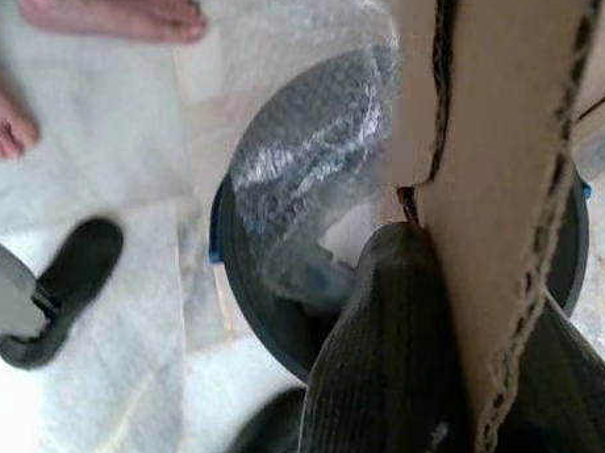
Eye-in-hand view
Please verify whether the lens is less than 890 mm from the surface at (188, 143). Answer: Yes
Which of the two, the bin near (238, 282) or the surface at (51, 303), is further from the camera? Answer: surface at (51, 303)
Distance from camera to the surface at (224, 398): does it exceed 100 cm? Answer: No
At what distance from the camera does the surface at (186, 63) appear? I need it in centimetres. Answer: 72.2
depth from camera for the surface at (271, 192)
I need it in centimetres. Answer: 43.1
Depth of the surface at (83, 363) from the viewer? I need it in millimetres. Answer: 669
